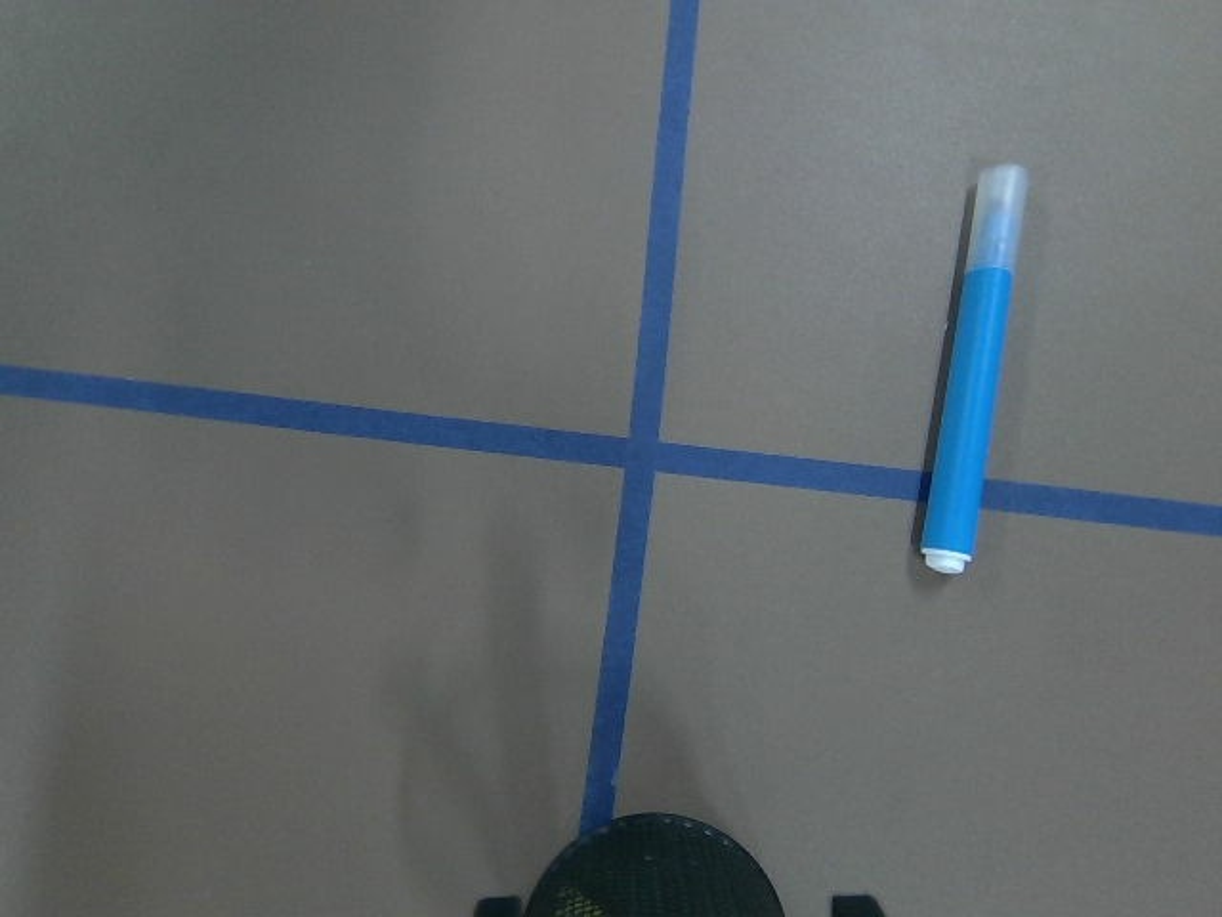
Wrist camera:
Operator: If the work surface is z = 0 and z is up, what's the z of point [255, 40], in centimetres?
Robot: It's 0.0 centimetres up.
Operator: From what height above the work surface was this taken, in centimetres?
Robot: The camera is at 28.9 centimetres.
